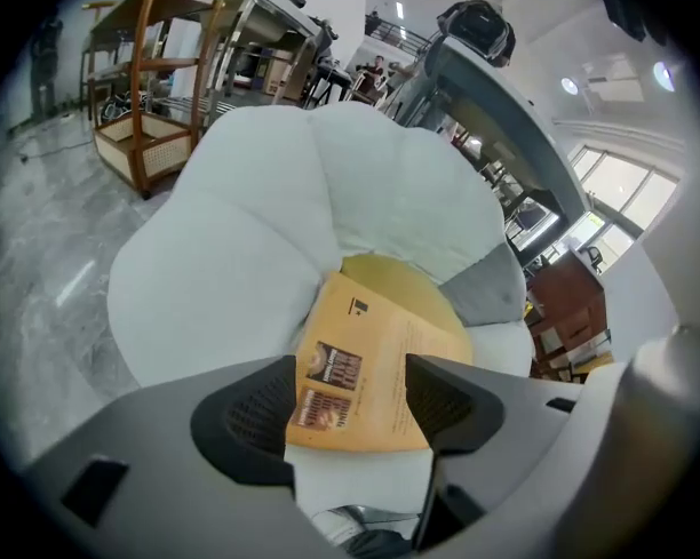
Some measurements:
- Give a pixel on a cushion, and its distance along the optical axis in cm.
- (220, 246), 12.4 centimetres
